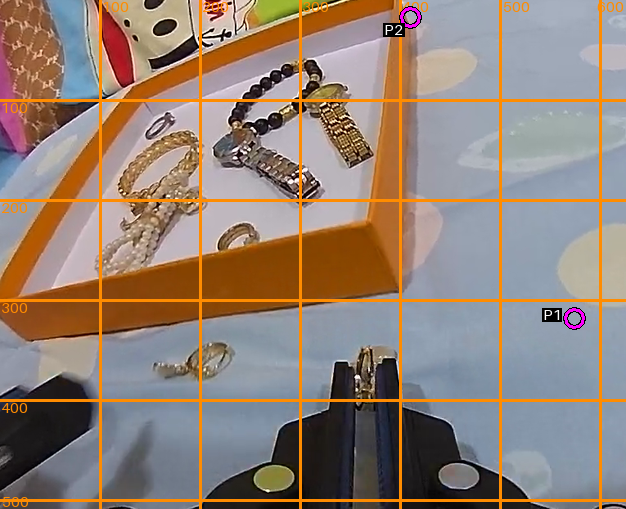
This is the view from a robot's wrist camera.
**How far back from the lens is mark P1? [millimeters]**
about 124 millimetres

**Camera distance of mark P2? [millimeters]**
about 303 millimetres

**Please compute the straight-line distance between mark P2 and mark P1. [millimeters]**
about 250 millimetres

